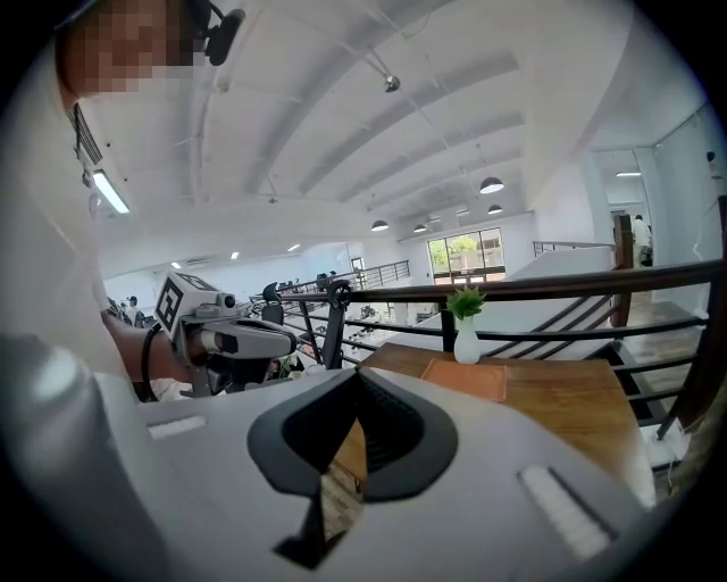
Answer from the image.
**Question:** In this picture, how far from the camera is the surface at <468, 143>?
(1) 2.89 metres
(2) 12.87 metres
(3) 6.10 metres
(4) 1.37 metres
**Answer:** 1

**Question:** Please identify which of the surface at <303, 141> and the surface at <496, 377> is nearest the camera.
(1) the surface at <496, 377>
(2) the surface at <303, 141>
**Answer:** 1

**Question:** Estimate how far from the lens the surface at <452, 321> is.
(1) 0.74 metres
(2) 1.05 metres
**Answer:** 1

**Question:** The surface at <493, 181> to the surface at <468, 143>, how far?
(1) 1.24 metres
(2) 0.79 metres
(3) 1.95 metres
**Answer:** 1

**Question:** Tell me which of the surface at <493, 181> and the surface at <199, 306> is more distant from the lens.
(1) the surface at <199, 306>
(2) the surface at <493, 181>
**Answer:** 2

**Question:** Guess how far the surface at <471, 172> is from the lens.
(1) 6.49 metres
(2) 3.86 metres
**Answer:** 2

